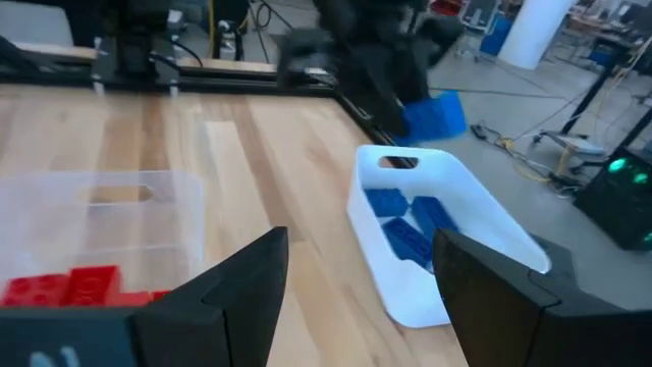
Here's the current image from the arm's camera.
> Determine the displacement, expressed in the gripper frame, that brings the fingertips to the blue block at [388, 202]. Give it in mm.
right by 62 millimeters, down by 111 millimeters and forward by 281 millimeters
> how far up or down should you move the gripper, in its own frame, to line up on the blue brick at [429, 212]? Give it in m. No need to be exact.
down by 0.12 meters
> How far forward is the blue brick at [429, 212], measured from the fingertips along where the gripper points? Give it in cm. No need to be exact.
27 centimeters
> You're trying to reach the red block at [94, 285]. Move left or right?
left
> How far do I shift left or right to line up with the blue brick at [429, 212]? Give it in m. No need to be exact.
right by 0.11 meters
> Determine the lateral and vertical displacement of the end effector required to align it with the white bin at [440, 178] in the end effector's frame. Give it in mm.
right by 134 millimeters and down by 90 millimeters
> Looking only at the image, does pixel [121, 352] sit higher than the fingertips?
no
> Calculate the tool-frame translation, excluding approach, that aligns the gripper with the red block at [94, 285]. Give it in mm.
left by 184 millimeters and down by 99 millimeters
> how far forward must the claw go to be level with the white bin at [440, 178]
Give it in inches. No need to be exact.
12 inches
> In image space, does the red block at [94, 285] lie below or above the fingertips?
below
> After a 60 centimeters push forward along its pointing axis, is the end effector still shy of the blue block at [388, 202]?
no
